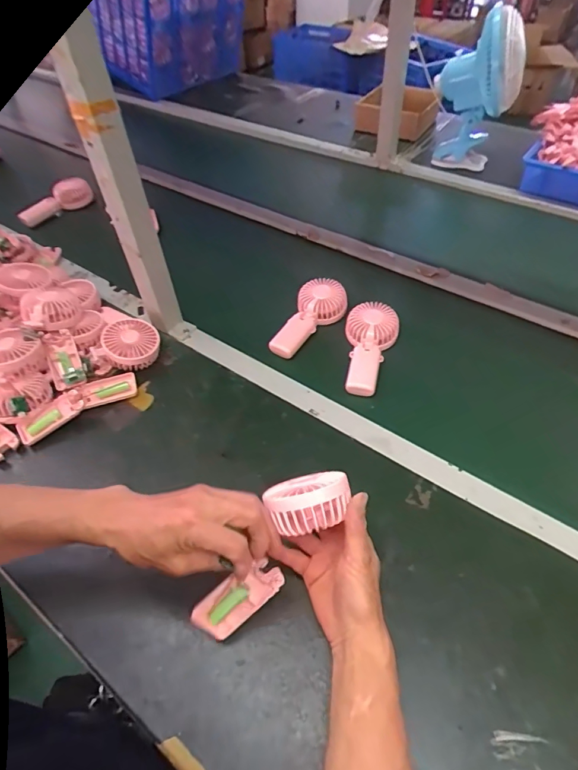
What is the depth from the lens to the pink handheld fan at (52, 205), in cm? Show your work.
Edge pixels: (17, 216), (90, 187)
Actual size across the view ≈ 19.5 cm
Apparent size = √((90 - 17)² + (216 - 187)²) = 79 px
Focal length ≈ 440 px
Depth = focal length · actual size / apparent size = 440 · 19.5 / 79 = 108.6 cm
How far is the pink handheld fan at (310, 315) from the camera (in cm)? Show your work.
Edge pixels: (268, 346), (344, 287)
Actual size across the view ≈ 16.9 cm
Apparent size = √((344 - 268)² + (346 - 287)²) = 96 px
Depth = focal length · actual size / apparent size = 440 · 16.9 / 96 = 77.5 cm
